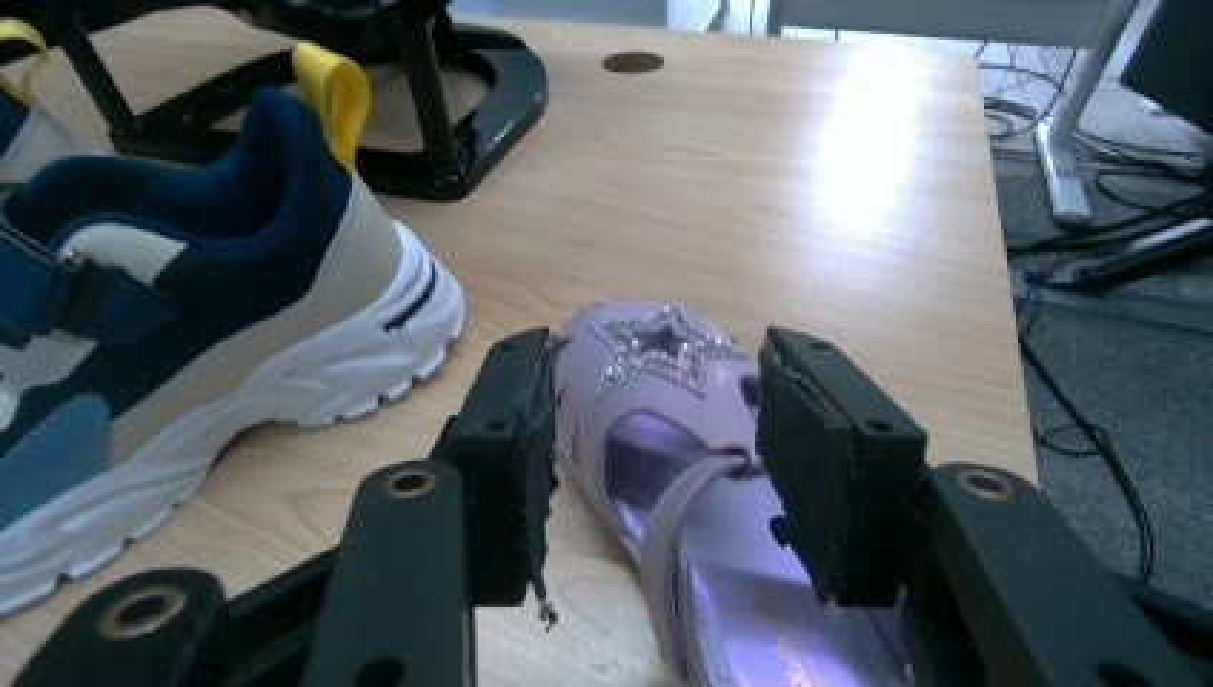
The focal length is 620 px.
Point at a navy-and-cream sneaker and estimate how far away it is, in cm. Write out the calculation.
Position in the image: (224, 301)
Edge pixels: (67, 162), (225, 441)
Apparent span = sqrt((225 - 67)**2 + (441 - 162)**2) = 321 px
Real span ~ 10.0 cm
Distance from the camera = focal length * real span / apparent span = 620 * 10.0 / 321 = 19.3 cm
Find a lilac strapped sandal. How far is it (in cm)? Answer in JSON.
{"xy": [653, 373], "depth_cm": 18.0}
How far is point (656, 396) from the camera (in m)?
0.174
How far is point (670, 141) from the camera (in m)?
0.391
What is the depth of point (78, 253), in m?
0.164
